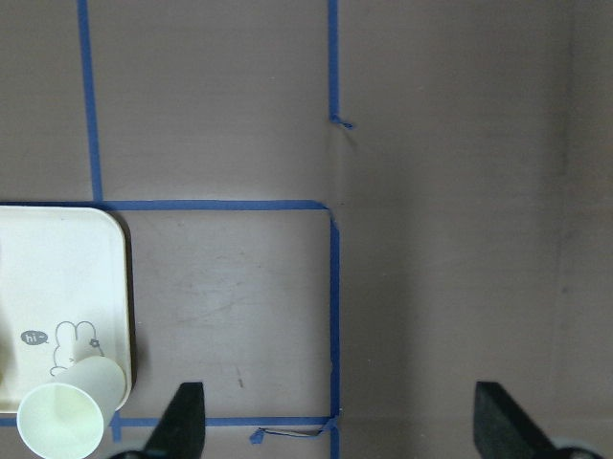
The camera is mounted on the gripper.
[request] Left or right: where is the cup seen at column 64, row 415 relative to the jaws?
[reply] From what I can see, left.
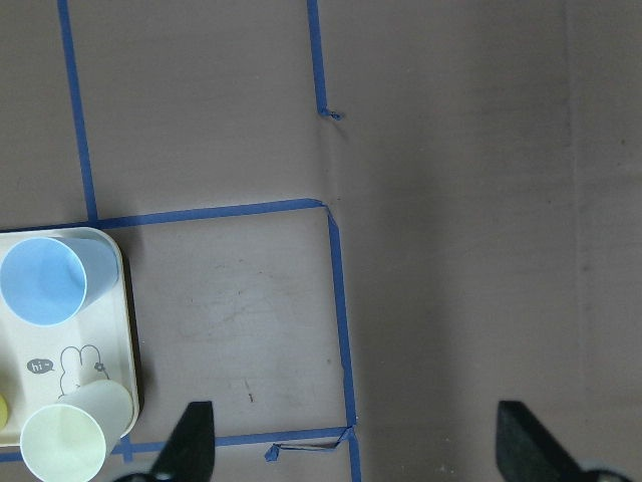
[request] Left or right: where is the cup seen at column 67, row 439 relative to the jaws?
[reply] From what I can see, left.
